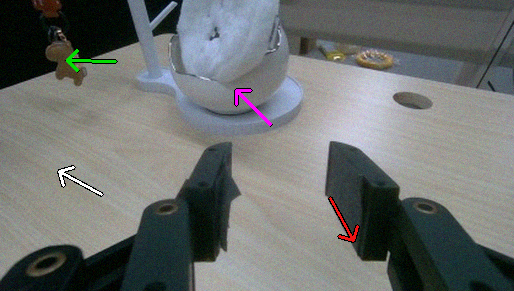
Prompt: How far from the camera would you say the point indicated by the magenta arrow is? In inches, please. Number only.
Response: 10.5

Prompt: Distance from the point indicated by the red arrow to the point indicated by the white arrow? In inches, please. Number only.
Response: 11.5

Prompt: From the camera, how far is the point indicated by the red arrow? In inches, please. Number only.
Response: 3.2

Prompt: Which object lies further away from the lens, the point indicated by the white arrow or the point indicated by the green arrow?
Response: point indicated by the green arrow

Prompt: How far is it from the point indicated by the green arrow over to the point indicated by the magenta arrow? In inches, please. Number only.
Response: 8.4

